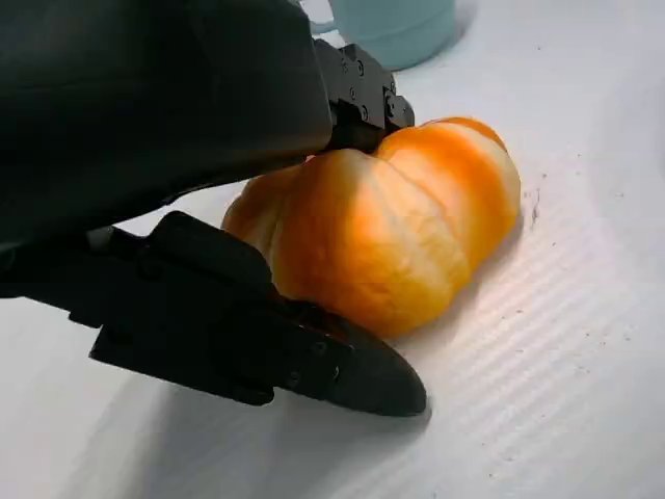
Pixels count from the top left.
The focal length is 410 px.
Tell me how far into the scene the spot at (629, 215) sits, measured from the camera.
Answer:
It's 0.120 meters away.
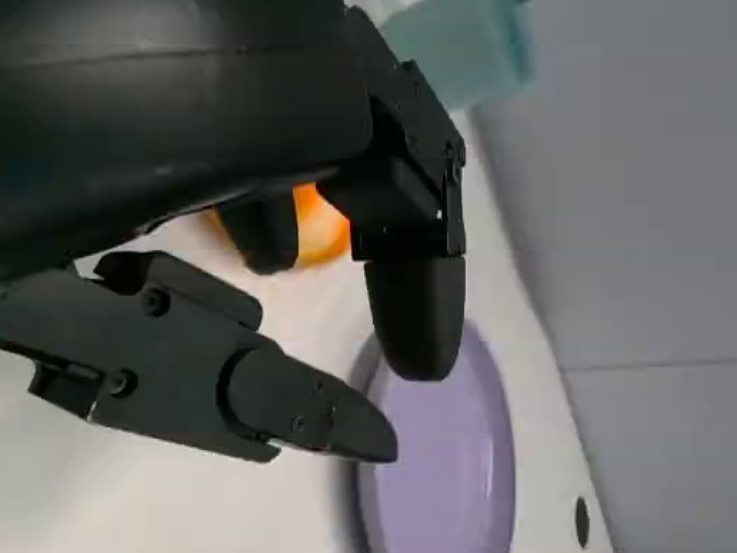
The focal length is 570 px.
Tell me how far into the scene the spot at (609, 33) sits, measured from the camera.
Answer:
It's 0.431 meters away.
